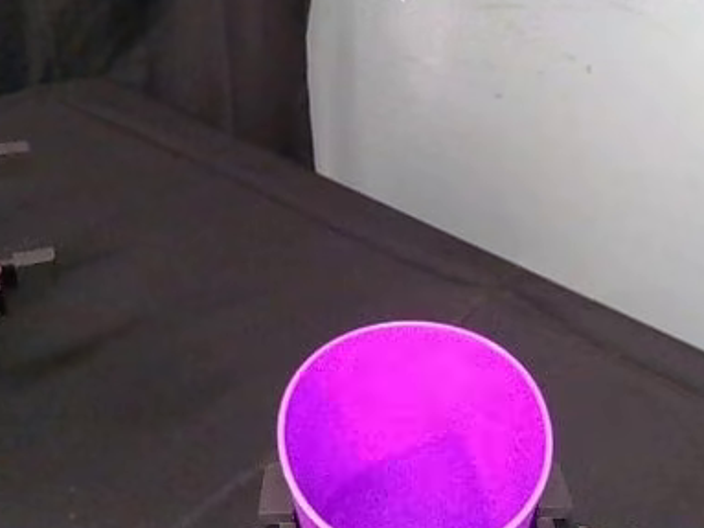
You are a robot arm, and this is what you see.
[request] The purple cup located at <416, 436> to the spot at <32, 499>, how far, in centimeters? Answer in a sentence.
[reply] My estimate is 22.6 cm.
